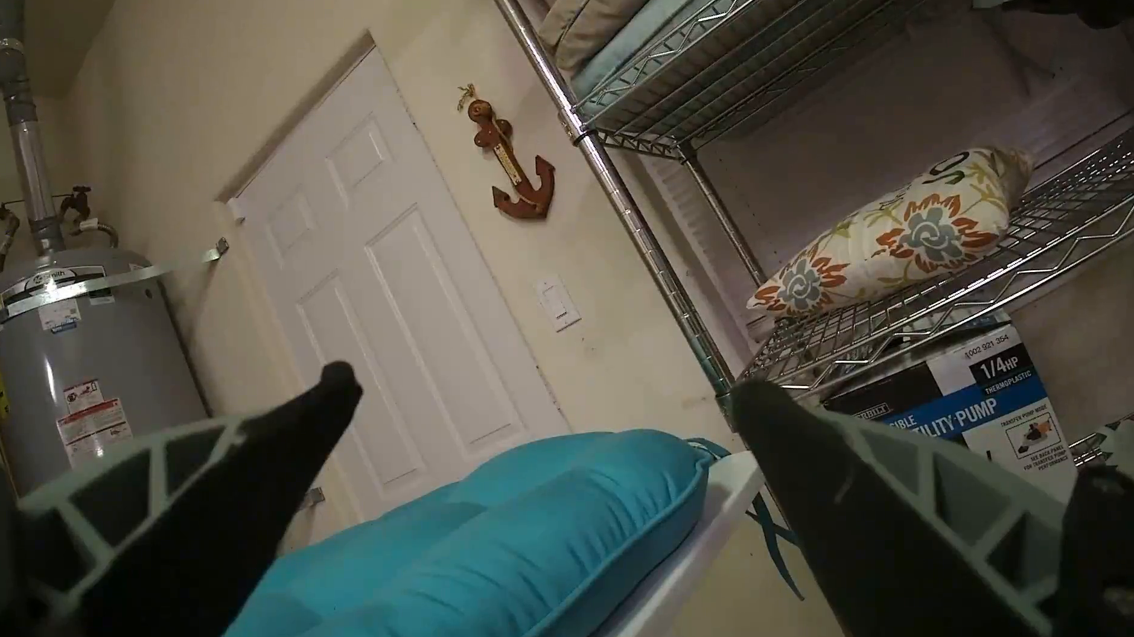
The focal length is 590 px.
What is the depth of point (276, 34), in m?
1.699
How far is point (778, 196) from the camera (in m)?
1.128
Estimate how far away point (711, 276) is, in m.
1.129
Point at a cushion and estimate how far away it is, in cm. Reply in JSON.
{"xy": [924, 231], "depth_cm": 57.6}
